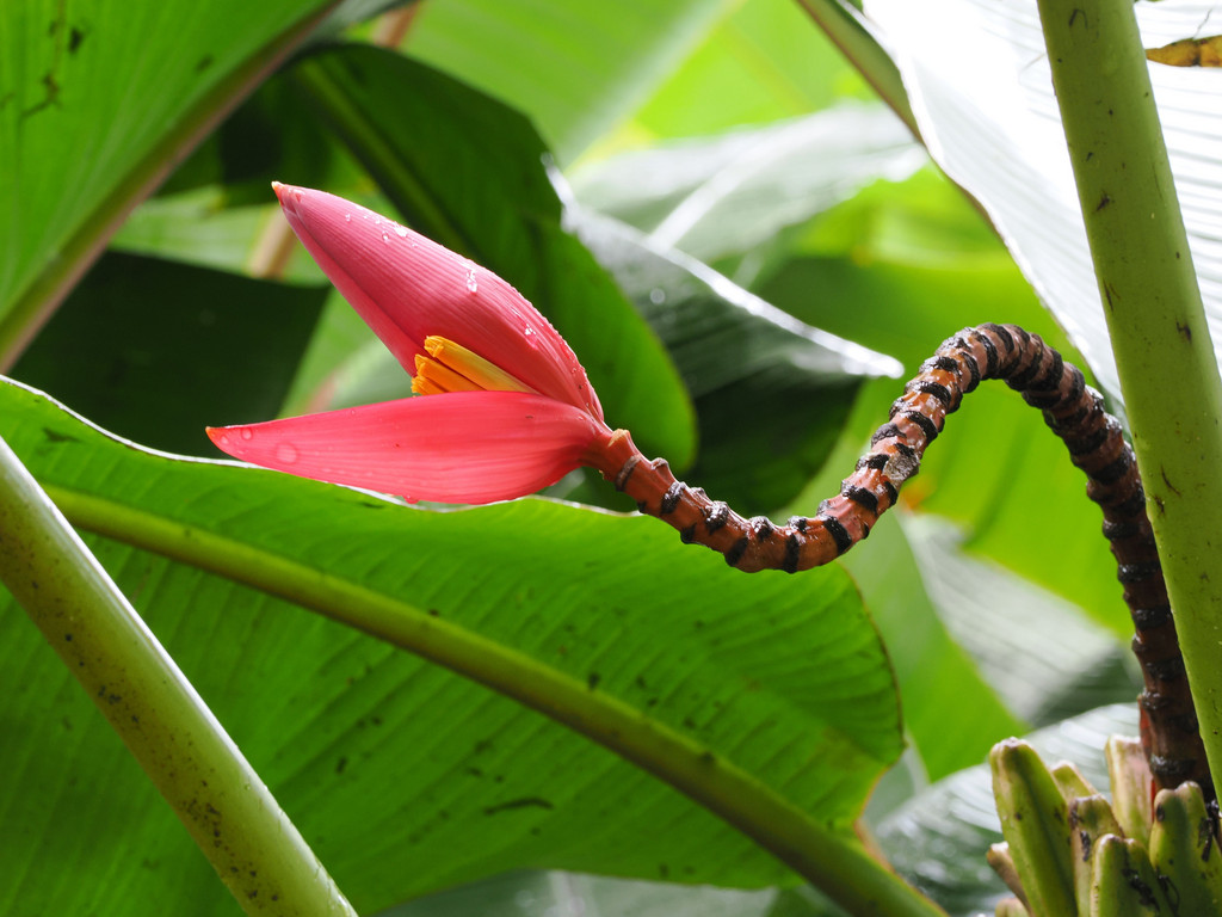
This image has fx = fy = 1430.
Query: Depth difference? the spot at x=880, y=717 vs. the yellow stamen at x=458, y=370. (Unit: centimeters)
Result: by 37.0 cm
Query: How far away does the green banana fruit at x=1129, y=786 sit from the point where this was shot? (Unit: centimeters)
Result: It's roughly 70.6 cm from the lens.
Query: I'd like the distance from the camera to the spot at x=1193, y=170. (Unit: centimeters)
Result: Depth: 70.2 cm.
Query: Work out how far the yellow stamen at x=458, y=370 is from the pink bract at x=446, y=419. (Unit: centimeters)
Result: Roughly 2.2 cm in a straight line.
